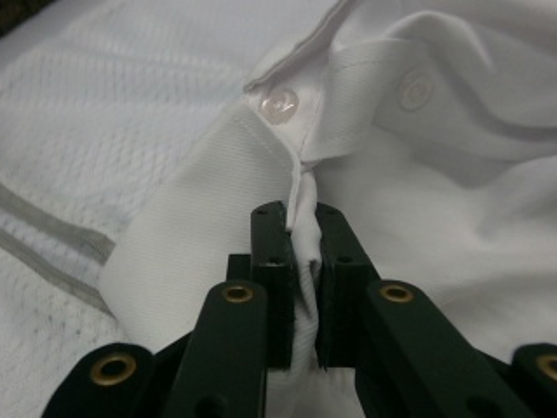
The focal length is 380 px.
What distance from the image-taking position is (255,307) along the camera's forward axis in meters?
0.071

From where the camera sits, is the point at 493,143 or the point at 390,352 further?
the point at 493,143

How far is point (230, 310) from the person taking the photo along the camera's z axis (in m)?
0.070

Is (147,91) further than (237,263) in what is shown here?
Yes

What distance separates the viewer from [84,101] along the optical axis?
0.669ft

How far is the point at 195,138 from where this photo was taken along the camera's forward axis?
182 millimetres

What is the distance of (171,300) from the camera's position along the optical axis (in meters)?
0.120

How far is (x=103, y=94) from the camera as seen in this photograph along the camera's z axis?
206 mm

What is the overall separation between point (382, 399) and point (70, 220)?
0.466ft

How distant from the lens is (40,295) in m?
0.143

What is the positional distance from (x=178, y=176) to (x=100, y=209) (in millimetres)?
47

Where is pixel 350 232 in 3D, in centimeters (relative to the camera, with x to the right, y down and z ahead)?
(1.7, 0.6, 9.4)

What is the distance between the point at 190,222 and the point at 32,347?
2.73 inches

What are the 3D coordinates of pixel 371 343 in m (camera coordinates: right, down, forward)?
(0.018, 0.026, 0.075)

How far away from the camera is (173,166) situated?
0.564ft

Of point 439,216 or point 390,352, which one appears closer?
point 390,352

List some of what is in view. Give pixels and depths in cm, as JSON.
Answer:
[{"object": "white shirt", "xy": [449, 201], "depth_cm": 17.1}]
